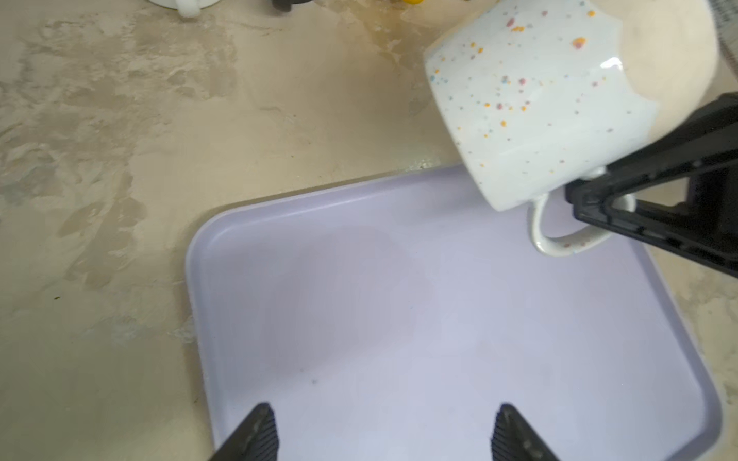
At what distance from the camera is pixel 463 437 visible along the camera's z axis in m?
0.237

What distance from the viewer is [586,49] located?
12.1 cm

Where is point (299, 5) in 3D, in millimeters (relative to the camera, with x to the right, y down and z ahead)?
(-65, -198, 329)

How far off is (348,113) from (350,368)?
194 millimetres

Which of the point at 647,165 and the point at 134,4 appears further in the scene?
the point at 134,4

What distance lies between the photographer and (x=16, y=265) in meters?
0.218

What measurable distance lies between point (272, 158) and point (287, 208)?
0.043m

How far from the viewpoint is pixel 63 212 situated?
232 mm

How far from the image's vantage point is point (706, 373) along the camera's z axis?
286mm

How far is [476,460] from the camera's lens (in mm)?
234

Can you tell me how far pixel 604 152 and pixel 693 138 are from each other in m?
0.046

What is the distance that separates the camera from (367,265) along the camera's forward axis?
261mm

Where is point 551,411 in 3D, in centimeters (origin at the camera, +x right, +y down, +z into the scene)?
(13.8, 12.8, 25.6)

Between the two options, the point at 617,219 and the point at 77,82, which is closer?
the point at 617,219

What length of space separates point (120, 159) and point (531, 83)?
263 millimetres

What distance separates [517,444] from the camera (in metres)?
0.077

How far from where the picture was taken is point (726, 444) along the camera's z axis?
283mm

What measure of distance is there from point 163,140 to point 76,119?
0.183 ft

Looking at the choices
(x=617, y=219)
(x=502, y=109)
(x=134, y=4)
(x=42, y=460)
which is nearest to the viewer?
(x=502, y=109)

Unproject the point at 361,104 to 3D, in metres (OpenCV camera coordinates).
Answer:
(-0.007, -0.105, 0.309)

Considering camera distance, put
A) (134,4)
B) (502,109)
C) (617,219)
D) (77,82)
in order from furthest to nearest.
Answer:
(134,4), (77,82), (617,219), (502,109)

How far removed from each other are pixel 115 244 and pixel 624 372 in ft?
1.292

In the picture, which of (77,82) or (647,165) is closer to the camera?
(647,165)
